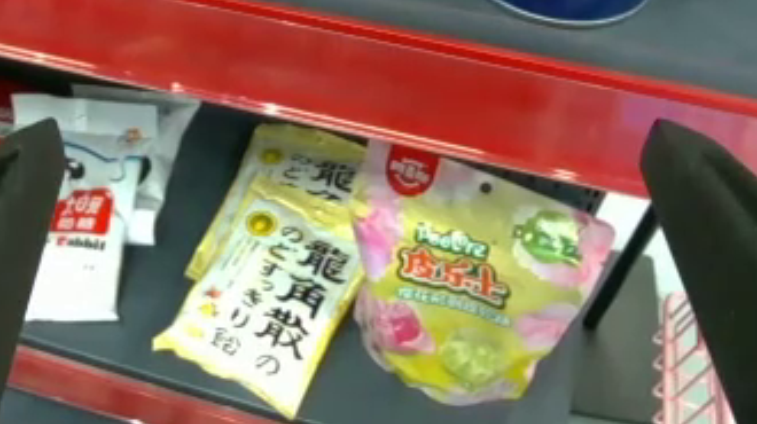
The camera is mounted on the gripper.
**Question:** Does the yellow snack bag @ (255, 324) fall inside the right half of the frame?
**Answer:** no

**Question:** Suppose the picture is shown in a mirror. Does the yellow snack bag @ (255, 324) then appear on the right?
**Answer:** yes

